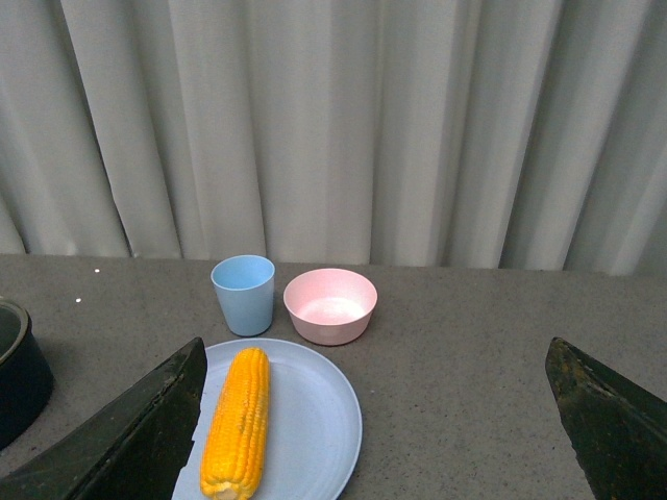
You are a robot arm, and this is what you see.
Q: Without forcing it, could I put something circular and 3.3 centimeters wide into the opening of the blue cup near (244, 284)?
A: yep
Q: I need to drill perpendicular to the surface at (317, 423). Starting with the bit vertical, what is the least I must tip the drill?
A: 4 degrees
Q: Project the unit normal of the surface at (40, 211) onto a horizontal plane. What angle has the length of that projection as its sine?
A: 88 degrees
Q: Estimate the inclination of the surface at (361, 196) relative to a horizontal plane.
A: 90 degrees
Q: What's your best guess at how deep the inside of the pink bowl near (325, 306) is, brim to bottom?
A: 4.2 centimeters
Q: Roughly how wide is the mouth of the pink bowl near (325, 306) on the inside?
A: 10.8 centimeters
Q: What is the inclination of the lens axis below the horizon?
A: 30 degrees
